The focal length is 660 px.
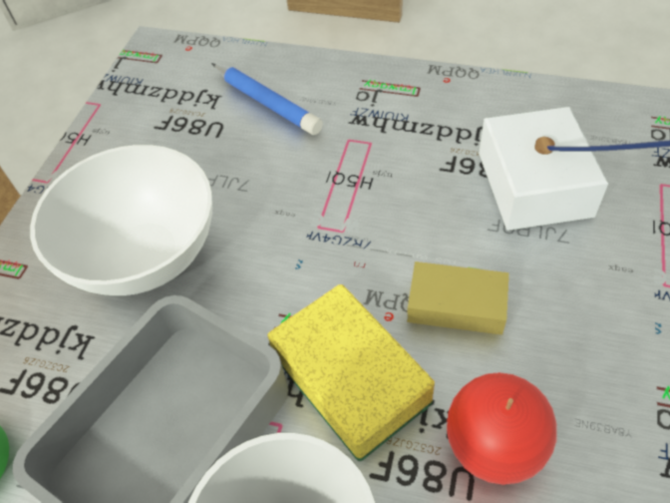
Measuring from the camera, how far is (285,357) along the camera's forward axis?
430 millimetres

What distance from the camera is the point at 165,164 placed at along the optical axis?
53.0 cm

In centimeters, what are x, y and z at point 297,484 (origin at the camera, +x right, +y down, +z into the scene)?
(-2.0, 12.4, 35.2)

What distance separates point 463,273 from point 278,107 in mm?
241

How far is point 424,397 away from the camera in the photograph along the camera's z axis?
1.362ft

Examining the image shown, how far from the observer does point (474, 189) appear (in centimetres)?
54.5

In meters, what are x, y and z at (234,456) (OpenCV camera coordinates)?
(-0.047, 0.096, 0.313)

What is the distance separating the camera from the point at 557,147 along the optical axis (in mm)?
489

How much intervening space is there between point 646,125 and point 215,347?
0.414m

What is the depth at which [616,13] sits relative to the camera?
6.667ft

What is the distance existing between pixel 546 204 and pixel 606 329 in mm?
102

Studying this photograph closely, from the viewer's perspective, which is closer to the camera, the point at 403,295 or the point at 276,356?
the point at 276,356

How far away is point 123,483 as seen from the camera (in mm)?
419

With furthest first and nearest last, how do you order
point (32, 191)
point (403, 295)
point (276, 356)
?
point (32, 191), point (403, 295), point (276, 356)

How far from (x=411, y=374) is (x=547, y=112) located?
0.254 metres

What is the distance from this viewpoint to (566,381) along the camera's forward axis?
44.0cm

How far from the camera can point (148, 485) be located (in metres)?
0.418

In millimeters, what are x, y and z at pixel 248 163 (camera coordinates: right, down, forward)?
(-75, -77, 579)

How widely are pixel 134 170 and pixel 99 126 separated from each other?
0.113 meters

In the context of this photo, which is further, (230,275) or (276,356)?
(230,275)

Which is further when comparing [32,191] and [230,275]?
[32,191]

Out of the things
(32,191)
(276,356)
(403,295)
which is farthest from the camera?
(32,191)

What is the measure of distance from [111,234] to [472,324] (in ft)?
0.961
